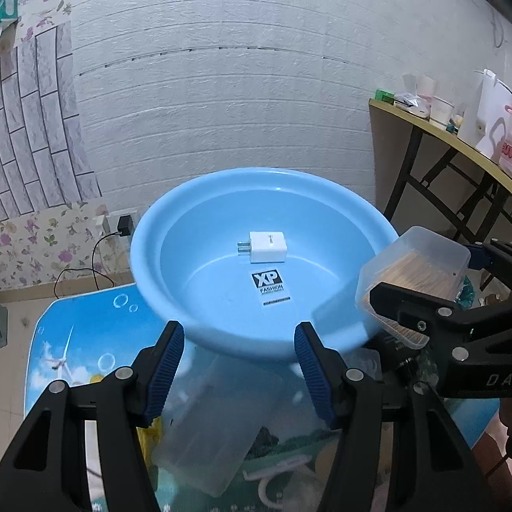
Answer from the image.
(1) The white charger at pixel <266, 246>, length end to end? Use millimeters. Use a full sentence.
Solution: The longest visible dimension of the white charger at pixel <266, 246> is 63 millimeters.
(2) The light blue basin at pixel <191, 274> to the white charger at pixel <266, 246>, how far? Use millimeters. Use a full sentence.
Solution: Between the light blue basin at pixel <191, 274> and the white charger at pixel <266, 246>, the distance is 95 millimeters.
